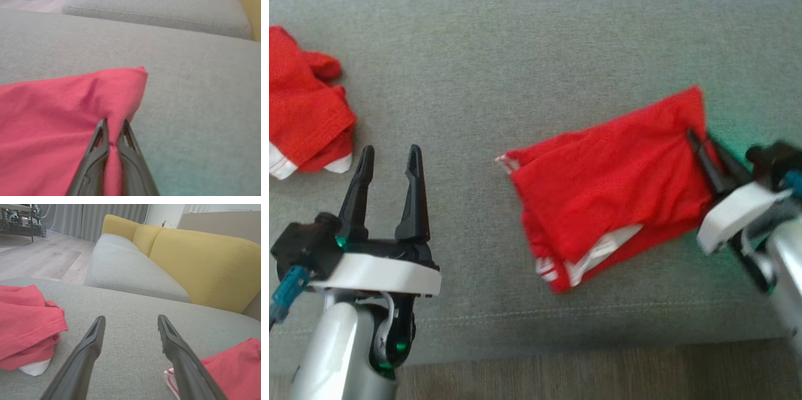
Work out how far the point at (72, 13) is from the camera's viewpoint. 54 cm
Work out how far the point at (175, 132) is from the camera's viewpoint. 16 cm
Work out how far the point at (235, 143) is from the camera's viewpoint. 16 cm
Work out how far the point at (85, 171) is from the camera's viewpoint. 7 cm
